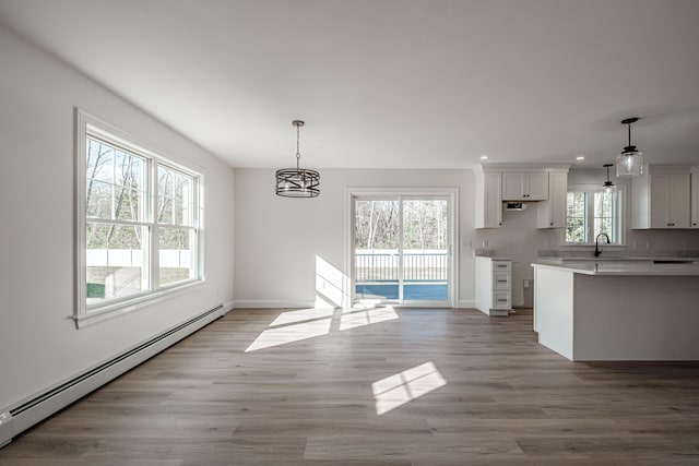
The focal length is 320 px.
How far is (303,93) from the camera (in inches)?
109

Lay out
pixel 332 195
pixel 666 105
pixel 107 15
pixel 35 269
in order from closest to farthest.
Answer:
1. pixel 107 15
2. pixel 35 269
3. pixel 666 105
4. pixel 332 195

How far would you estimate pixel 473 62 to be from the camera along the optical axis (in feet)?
7.44

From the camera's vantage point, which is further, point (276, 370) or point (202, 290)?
point (202, 290)

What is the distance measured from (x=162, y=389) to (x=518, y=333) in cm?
403

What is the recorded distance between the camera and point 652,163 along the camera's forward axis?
530 centimetres

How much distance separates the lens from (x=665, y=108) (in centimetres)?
305

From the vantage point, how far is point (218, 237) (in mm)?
5105

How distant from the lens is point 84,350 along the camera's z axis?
2.52 meters

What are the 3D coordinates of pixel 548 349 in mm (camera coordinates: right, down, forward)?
(2209, 1295, 3600)

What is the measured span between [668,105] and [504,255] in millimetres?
3185

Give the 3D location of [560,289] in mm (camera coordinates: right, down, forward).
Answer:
(2258, 607, 3471)

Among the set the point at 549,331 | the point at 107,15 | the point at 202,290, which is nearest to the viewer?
the point at 107,15

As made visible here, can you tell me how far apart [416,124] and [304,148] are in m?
1.66

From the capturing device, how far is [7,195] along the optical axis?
1.96m

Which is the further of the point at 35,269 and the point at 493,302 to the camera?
the point at 493,302

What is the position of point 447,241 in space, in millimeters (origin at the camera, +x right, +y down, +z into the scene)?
(1738, 155, 5777)

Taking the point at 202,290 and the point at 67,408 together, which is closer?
the point at 67,408

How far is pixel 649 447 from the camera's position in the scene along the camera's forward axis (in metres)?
1.89

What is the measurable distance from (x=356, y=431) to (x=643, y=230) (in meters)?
6.50

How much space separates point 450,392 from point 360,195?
3.77m

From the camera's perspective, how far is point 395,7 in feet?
5.65

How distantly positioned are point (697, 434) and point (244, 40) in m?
3.74
